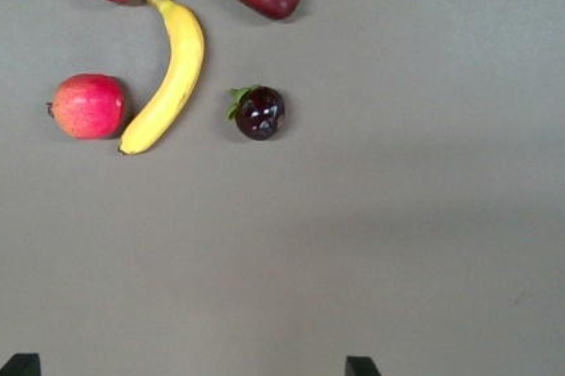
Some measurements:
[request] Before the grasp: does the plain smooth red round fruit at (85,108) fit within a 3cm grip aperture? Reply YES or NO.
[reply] NO
